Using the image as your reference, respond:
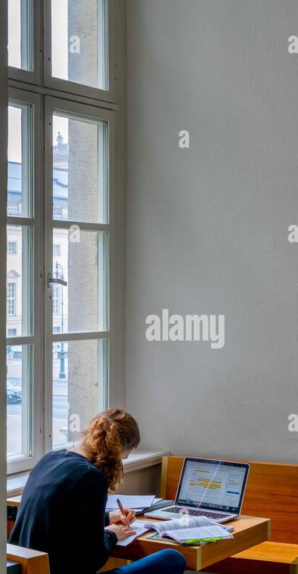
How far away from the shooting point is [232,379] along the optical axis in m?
5.18

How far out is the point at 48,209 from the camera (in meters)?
4.95

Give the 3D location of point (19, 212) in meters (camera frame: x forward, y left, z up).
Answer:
(4.83, 0.62, 0.36)

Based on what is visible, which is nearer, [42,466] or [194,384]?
[42,466]

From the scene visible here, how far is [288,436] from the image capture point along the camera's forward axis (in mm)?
5005

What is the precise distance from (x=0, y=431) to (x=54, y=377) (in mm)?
2074

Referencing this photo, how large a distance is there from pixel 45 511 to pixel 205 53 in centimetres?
279

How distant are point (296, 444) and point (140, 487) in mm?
894

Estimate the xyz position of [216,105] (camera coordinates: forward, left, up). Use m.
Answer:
(5.29, -0.35, 0.95)

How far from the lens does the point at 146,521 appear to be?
423cm

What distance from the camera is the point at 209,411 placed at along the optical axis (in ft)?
17.3

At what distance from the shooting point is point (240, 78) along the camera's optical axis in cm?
520

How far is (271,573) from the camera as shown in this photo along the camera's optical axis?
4.63 metres

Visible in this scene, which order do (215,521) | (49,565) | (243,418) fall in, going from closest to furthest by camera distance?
(49,565) → (215,521) → (243,418)

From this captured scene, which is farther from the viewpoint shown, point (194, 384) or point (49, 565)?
point (194, 384)

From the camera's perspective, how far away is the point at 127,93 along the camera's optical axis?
5.59 metres

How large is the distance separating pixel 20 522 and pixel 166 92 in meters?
2.71

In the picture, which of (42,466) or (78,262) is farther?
(78,262)

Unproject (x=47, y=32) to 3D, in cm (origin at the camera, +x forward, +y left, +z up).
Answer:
(500, 49, 124)

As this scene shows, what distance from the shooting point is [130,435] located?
392 cm

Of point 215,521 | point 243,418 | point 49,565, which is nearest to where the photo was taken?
point 49,565

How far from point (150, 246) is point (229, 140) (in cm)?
72

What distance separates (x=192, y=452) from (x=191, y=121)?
1.76 meters
